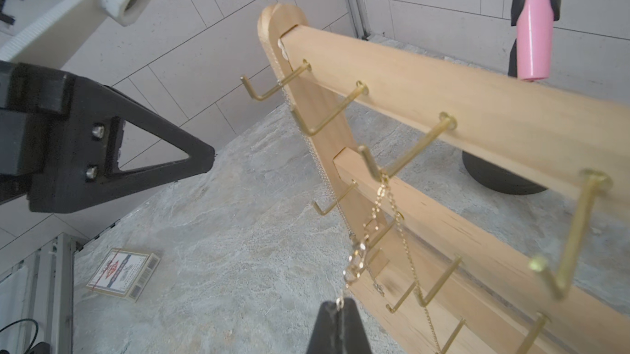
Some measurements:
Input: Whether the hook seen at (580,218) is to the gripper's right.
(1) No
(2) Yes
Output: 2
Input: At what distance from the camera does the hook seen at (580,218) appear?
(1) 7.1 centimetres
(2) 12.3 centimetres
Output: 1
